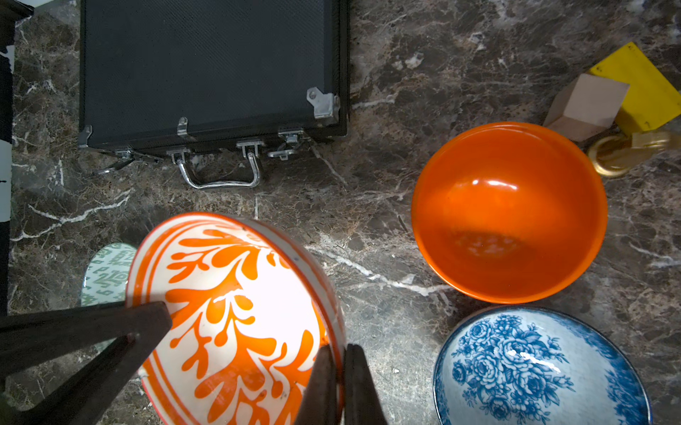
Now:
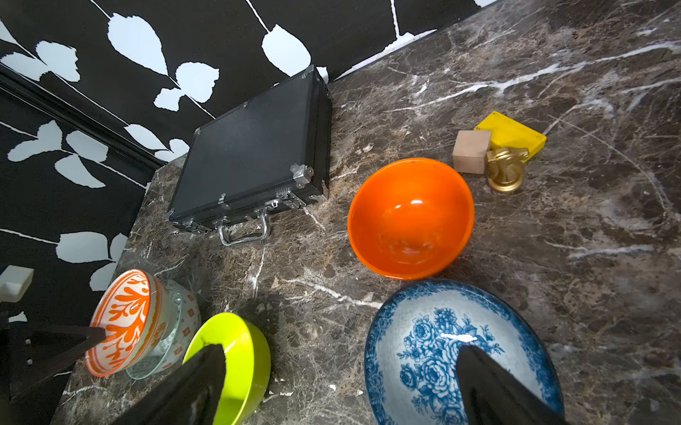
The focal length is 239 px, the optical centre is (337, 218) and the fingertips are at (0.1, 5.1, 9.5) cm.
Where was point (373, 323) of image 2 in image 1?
[445, 345]
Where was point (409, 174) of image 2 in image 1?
[510, 149]
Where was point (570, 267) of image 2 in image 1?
[647, 276]
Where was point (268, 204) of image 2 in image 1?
[260, 141]
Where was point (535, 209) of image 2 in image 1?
[631, 203]
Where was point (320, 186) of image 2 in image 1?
[344, 122]
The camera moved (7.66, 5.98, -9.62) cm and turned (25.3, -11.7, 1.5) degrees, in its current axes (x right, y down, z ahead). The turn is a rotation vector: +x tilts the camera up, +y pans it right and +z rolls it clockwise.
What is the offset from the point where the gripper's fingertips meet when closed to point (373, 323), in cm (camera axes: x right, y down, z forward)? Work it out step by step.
Same point in image 1: (445, 345)
Lens distortion: small
Without the rotation = (445, 345) rotated by (-25.3, 11.7, -1.5) degrees = (602, 582)
Shift in y = 582 - 323 = 259 px
Pixels from centre = 582 - 218 = 364 px
Depth = (focal length · move down - pixels from centre · move ahead) / shift = (239 · 5.98 - 364 · (-9.62)) / 259 = (1429.22 - (-3501.68)) / 259 = 4930.9 / 259 = 19.0 cm
Right of the camera ≈ 2.9 cm
Down from the camera ≈ 7.8 cm
From the fingertips = (right, down, depth) - fingertips = (2.9, 7.8, 19.0) - (0.1, 5.1, 9.5) = (2.8, 2.7, 9.5) cm
Is that point where the fingertips would close? no
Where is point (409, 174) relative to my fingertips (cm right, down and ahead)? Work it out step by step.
Same point in image 1: (510, 149)
Lens distortion: small
Without the rotation = (510, 149) rotated by (-25.3, 11.7, -1.5) degrees = (589, 248)
Shift in x = 589 - 409 = 180 px
Pixels from centre = 589 - 337 = 252 px
Depth = (focal length · move right - pixels from centre · move ahead) / shift = (239 · 7.66 - 252 · (-9.62)) / 180 = (1830.74 - (-2424.24)) / 180 = 4254.98 / 180 = 23.6 cm
Right of the camera ≈ 7.1 cm
Down from the camera ≈ -4.1 cm
From the fingertips = (right, down, depth) - fingertips = (7.1, -4.1, 23.6) - (0.1, 5.1, 9.5) = (7.0, -9.2, 14.1) cm
Is that point where the fingertips would close? no
